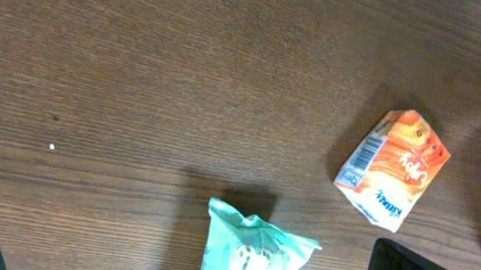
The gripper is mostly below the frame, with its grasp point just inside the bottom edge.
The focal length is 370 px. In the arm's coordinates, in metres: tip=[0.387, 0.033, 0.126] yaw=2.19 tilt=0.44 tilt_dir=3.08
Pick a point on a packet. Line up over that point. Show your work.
Packet: at (396, 163)
Spot straight below the gripper: (124, 160)
Error right in the picture ≈ 0.185 m
Error up in the picture ≈ -0.007 m
Picture right, in the arm's axes = (cos(yaw), sin(yaw)) = (cos(2.19), sin(2.19)) = (-0.580, 0.814)
Picture up, in the arm's axes = (-sin(yaw), cos(yaw)) = (-0.814, -0.580)
Move = error right × picture right + error up × picture up = 0.185 × (-0.580, 0.814) + (-0.007) × (-0.814, -0.580) = (-0.102, 0.155) m
New position = tip + move = (0.387, 0.033) + (-0.102, 0.155) = (0.285, 0.188) m
Length of the move = √((-0.102)² + 0.155²) = 0.186 m
Lined up before the move (within 0.02 m)? 0.186 ≥ 0.02, so no
